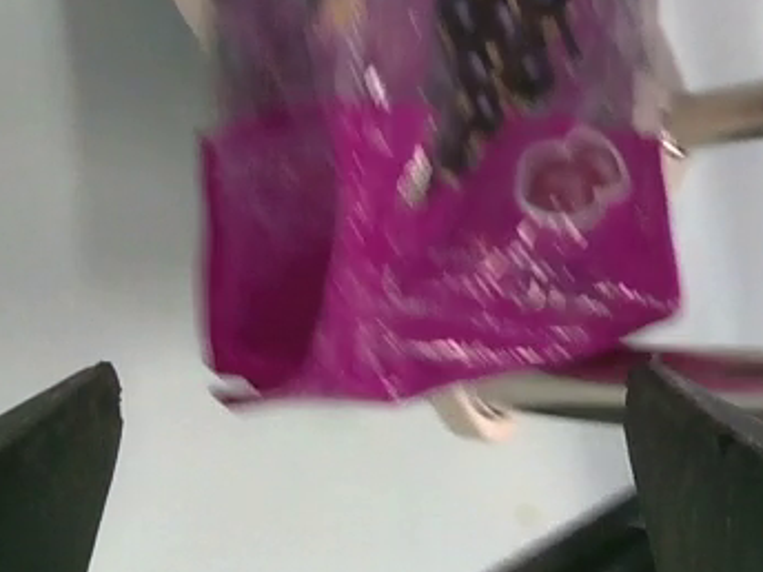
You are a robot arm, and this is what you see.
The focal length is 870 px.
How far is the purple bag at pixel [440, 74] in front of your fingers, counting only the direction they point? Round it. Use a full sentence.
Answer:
The forward distance from the fingertips along the gripper's pointing direction to the purple bag at pixel [440, 74] is 8 centimetres.
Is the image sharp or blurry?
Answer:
Blurry, with motion blur
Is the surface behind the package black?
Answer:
No, it's pale, close to white
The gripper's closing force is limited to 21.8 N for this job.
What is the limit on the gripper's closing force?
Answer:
21.8 N
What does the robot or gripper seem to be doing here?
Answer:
It seems to be reaching for or handling a shiny plastic package.
